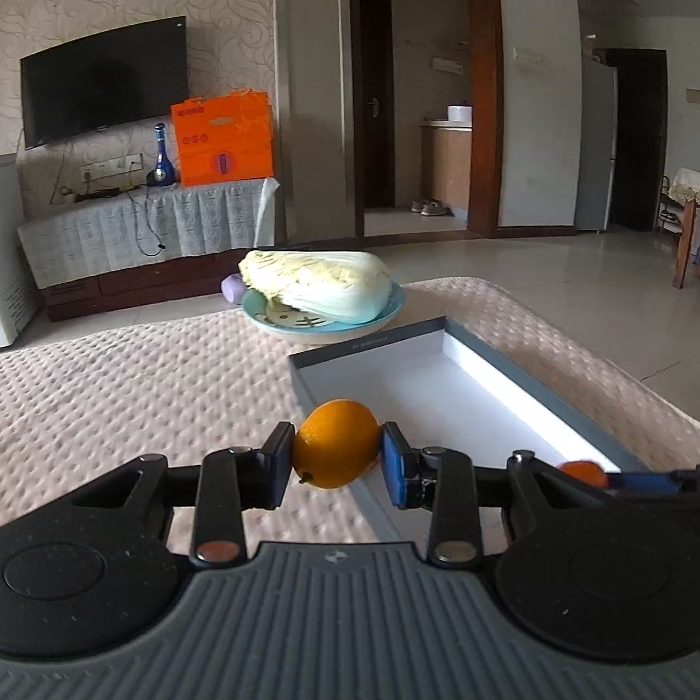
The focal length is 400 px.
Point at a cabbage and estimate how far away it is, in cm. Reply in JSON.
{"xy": [349, 287], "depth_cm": 45.5}
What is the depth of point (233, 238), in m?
1.716
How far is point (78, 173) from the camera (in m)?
1.689
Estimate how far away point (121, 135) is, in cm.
167.8
